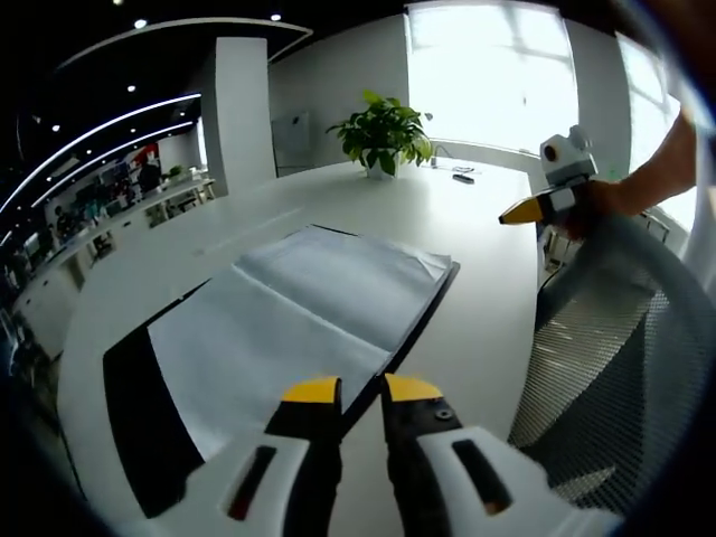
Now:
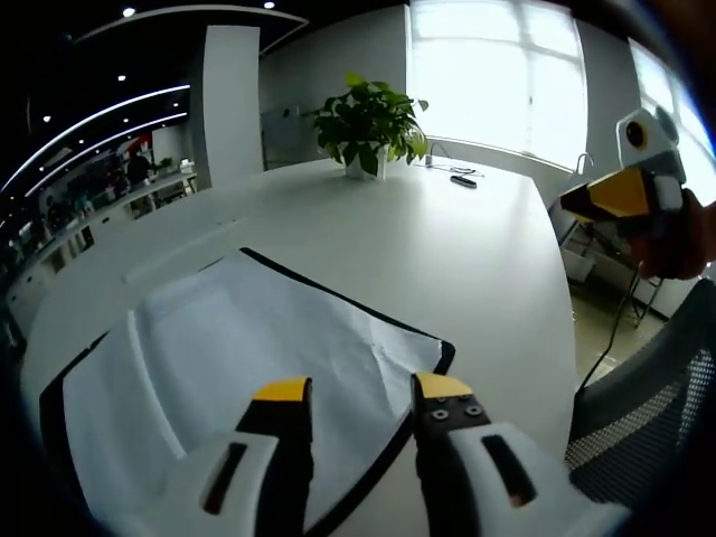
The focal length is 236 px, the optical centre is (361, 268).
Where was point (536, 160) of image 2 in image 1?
[531, 156]
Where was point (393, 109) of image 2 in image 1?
[404, 121]
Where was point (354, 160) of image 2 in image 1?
[375, 163]
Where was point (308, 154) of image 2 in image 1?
[318, 159]
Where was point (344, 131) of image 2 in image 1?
[364, 140]
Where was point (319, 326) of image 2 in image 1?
[385, 255]
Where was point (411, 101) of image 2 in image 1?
[418, 114]
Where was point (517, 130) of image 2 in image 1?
[513, 129]
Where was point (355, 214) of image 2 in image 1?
[384, 204]
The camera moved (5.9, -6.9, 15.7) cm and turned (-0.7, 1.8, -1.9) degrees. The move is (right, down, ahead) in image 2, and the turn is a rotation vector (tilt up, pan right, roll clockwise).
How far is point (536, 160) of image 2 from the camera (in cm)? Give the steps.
In image 1: (531, 156)
Lens distortion: too large to triangulate
Depth: about 147.0 cm
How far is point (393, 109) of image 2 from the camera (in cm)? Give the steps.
In image 1: (404, 121)
Lens distortion: too large to triangulate
Depth: about 59.1 cm
